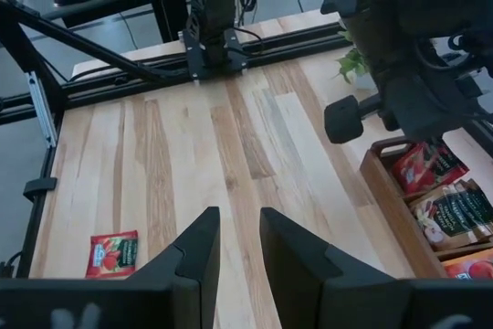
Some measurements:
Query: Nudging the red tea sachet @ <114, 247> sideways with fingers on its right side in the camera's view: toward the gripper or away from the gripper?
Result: away from the gripper
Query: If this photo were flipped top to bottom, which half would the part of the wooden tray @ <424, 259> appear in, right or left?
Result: right
